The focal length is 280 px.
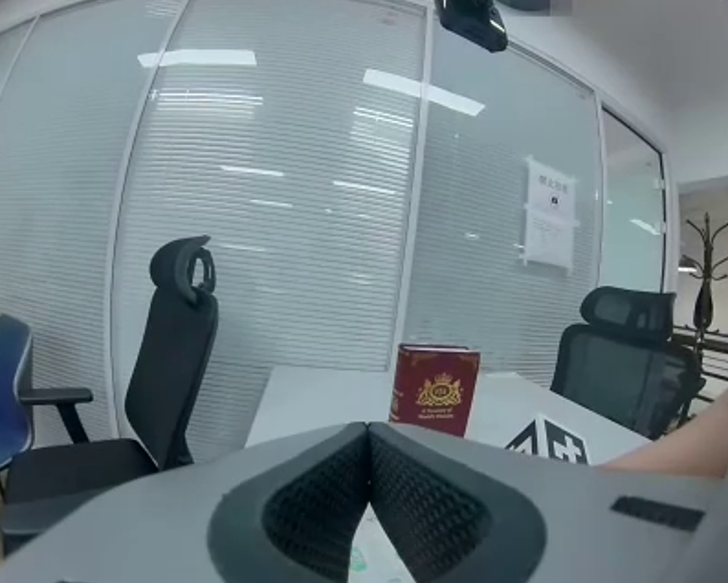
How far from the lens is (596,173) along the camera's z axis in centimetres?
115.8

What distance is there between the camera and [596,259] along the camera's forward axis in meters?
1.19

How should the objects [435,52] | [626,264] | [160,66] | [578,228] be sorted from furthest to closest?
[626,264] → [578,228] → [435,52] → [160,66]

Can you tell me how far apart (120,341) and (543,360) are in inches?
70.91

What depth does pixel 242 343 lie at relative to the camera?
3.035 ft

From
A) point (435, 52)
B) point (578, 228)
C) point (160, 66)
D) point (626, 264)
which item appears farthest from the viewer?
point (626, 264)

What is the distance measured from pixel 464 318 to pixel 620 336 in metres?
0.57

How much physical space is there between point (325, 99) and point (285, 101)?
5.87 inches

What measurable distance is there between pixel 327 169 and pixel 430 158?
396 millimetres

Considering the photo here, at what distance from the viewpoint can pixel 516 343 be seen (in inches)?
44.13

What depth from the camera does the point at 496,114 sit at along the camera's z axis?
102.6cm

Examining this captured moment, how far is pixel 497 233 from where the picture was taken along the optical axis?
1064 mm

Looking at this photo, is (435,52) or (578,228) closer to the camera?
(435,52)

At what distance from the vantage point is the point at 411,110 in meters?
0.96

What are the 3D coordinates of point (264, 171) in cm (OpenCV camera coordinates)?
(-34.6, -41.9, 89.4)

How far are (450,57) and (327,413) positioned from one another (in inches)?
57.02

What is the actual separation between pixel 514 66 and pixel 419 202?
3.059 ft

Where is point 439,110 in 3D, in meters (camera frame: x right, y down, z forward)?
(0.302, -0.731, 0.980)

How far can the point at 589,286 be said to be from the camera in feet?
3.91

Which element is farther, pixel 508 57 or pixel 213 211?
pixel 508 57

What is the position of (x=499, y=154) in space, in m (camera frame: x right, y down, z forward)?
(0.578, -0.585, 1.041)

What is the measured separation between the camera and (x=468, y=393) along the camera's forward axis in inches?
20.16

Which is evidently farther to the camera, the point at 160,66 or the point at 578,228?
the point at 578,228
